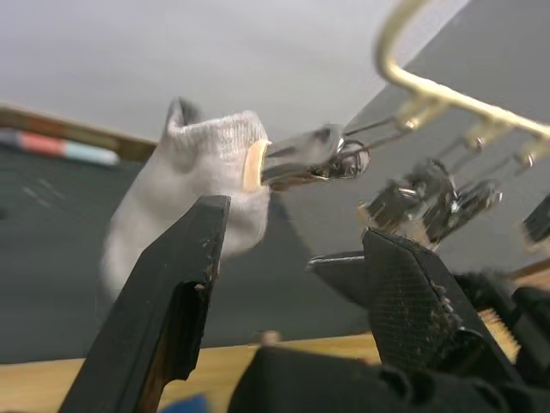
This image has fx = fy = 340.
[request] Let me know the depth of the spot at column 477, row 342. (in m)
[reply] about 0.060 meters
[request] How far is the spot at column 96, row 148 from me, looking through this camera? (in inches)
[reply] about 34.3 inches
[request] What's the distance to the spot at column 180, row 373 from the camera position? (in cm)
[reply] about 6.5 centimeters
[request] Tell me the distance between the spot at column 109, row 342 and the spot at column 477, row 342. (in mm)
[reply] about 63 millimeters
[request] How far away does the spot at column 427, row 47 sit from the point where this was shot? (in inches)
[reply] about 34.4 inches
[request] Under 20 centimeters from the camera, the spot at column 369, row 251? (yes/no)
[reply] yes
